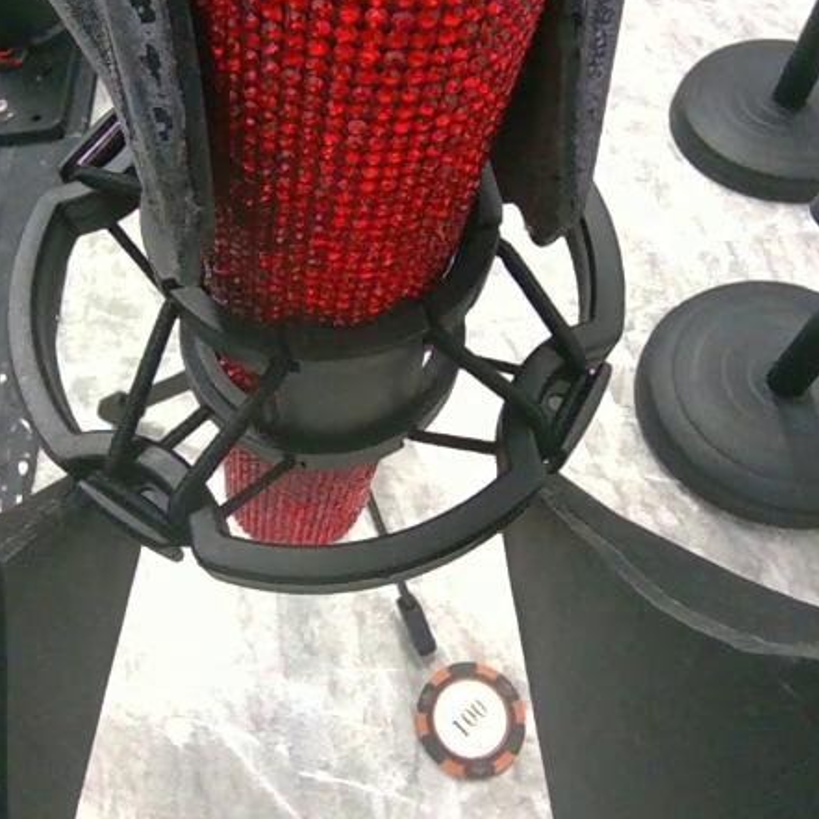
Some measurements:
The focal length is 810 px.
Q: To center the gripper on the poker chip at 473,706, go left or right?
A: right
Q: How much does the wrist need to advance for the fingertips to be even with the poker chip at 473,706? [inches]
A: 0.6
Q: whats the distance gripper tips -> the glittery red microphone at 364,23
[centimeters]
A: 9.2
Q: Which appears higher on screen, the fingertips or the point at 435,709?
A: the fingertips
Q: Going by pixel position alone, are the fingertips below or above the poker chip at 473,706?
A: above
